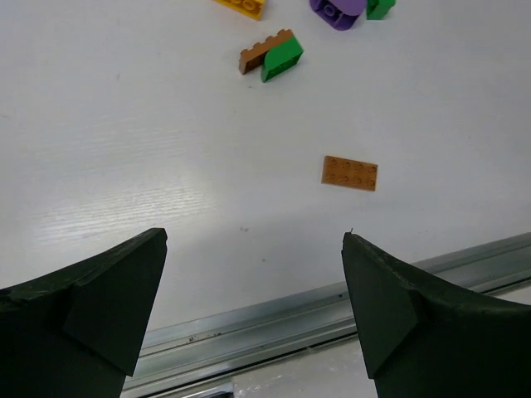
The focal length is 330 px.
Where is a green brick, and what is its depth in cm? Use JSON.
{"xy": [283, 57], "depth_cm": 34.3}
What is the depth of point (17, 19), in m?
0.332
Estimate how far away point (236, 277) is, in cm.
35.4
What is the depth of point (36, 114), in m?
0.328
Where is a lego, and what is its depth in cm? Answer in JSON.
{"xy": [347, 173], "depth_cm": 37.3}
